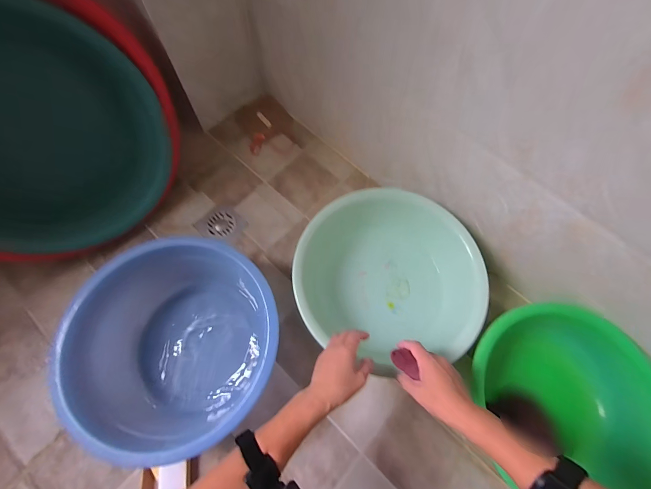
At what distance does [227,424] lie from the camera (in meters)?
0.462

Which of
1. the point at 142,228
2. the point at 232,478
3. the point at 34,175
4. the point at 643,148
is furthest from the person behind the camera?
the point at 34,175

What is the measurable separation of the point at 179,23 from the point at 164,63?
9.0 centimetres

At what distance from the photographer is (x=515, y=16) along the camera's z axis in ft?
1.224

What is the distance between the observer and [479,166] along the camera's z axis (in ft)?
1.821

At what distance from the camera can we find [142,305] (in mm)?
611

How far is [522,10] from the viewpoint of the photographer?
14.38 inches

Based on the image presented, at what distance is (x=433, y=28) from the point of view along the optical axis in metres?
0.448

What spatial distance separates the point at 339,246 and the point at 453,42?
0.444 m

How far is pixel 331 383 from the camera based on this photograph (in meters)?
0.412

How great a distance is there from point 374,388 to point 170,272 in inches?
19.44

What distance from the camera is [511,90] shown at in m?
0.436

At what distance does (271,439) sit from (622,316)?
2.189 ft

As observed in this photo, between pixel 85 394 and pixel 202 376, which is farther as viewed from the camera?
pixel 202 376

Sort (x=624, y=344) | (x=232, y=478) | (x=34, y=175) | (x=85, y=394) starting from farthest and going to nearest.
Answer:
(x=34, y=175) > (x=624, y=344) > (x=85, y=394) > (x=232, y=478)

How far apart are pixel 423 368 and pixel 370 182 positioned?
0.522 meters

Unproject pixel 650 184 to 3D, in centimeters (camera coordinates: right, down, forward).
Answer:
(43.2, -8.0, 39.1)

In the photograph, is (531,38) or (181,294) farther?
(181,294)

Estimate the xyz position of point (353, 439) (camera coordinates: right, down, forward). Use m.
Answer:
(0.057, 0.395, 0.597)

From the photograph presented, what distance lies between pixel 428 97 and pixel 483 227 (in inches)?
11.85

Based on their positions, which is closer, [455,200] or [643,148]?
[643,148]

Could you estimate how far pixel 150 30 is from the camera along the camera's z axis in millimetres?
602

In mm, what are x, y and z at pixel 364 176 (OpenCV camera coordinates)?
(111, -191, 829)
